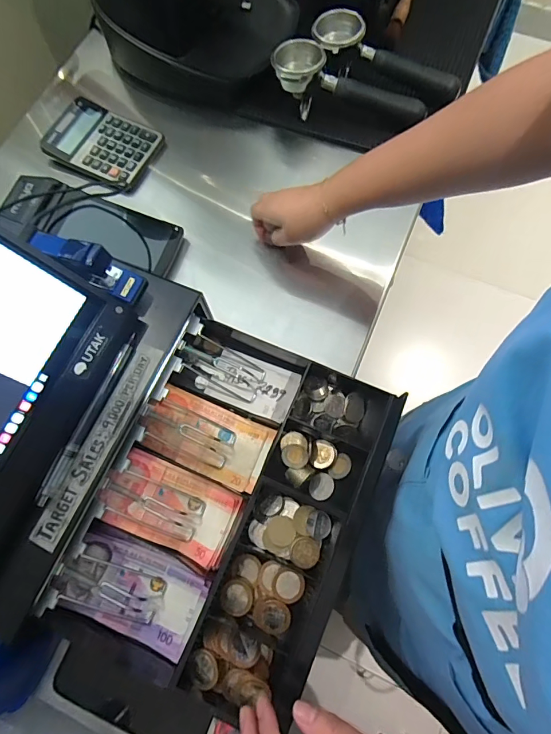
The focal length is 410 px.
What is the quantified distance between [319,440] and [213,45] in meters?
0.56

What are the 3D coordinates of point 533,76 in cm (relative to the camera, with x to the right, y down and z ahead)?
(17.8, -20.1, 28.4)

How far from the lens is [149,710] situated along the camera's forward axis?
1.232 ft

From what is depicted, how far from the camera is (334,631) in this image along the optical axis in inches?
43.58

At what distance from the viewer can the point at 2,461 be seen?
333 millimetres

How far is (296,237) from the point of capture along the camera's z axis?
465mm

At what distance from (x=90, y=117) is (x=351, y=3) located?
404 millimetres

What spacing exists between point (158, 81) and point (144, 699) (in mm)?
775

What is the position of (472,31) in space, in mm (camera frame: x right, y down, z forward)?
(364, -621, 760)

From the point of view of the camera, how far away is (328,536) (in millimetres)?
371

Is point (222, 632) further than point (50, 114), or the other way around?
point (50, 114)

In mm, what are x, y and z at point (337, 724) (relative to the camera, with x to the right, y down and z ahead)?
(41, 238, 274)

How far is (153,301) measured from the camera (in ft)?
1.34

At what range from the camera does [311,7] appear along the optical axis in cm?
60.4

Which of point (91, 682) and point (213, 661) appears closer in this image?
point (213, 661)

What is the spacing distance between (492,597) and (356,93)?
1.962ft

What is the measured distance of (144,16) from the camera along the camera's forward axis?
0.54m

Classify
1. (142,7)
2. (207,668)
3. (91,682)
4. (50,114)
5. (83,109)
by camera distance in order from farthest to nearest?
1. (50,114)
2. (83,109)
3. (142,7)
4. (91,682)
5. (207,668)

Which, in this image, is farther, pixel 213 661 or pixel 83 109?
pixel 83 109

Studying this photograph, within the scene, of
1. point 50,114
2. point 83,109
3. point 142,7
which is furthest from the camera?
point 50,114

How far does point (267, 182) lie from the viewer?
2.477 feet

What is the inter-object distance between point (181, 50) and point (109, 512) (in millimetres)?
601

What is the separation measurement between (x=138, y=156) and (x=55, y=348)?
360 millimetres
